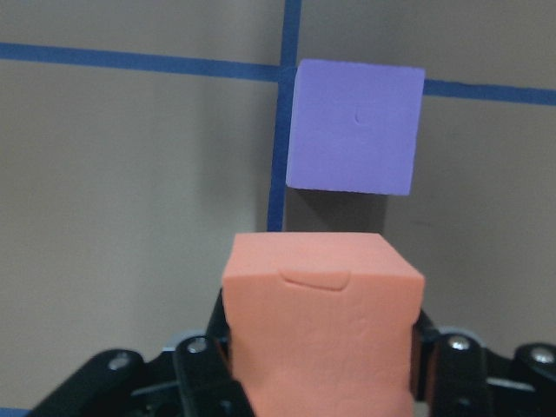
> The orange block at x=321, y=306 stays put; to reach it, must the purple block at x=356, y=110 move farther from the camera or closer to it?
Closer
> quick one: in the image, would the purple block at x=356, y=110 go down or up to get to the orange block at x=321, y=306?
Down
> Given a maximum jaw aperture of 4 centimeters, is the purple block at x=356, y=110 too wide to be grasped between the jaws? (Y/N)
Y
